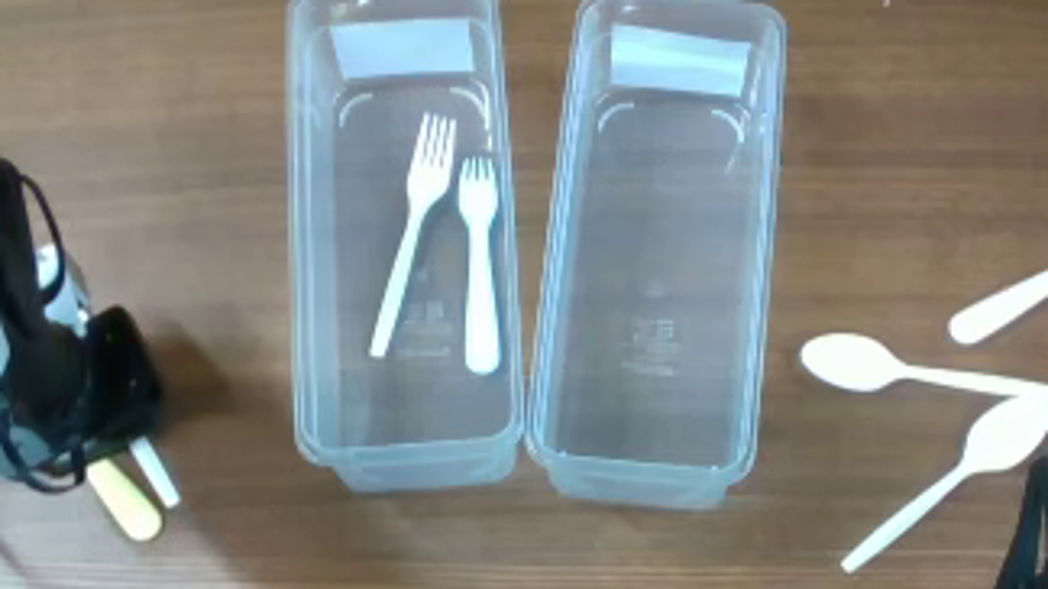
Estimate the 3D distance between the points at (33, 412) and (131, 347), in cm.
7.4
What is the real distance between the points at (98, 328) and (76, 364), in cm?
6.0
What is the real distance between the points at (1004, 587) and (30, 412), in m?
0.515
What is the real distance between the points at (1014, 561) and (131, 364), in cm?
49.6
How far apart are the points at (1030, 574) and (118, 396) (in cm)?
50.6
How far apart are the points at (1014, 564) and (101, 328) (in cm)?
52.0
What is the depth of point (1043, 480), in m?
0.719
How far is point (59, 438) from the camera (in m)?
0.829
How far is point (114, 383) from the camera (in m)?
0.841
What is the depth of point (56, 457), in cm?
83.6
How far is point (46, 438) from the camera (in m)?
0.831
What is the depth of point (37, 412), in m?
0.793
